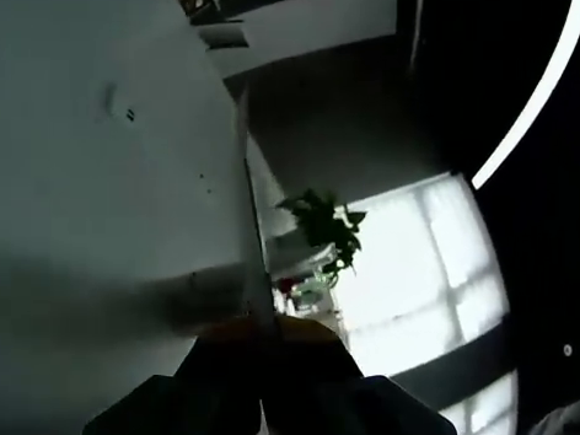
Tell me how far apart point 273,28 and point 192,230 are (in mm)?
2597

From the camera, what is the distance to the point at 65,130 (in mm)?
149

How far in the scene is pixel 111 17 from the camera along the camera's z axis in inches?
8.25

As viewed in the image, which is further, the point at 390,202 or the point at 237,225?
the point at 390,202

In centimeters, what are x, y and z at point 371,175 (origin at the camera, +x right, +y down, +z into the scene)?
(85.9, -43.1, 261.4)

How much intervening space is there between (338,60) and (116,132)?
3.586m

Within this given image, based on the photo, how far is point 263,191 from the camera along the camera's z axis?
106.1cm

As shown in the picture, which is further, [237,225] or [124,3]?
[237,225]

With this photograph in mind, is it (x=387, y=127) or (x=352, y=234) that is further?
(x=387, y=127)

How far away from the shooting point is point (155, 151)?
301 millimetres

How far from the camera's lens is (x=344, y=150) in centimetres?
273.9

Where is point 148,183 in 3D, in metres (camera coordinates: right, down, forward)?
(-0.165, -0.037, 0.271)

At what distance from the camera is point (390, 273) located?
2372 millimetres

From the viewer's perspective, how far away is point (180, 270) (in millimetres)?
292

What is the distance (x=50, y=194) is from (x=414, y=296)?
2.661m

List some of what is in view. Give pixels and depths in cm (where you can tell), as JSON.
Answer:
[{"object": "potted plant", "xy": [328, 229], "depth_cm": 104.0}, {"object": "pale tabletop", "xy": [46, 210]}]

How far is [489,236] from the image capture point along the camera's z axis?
2.259 metres

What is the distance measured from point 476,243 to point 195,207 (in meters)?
2.882
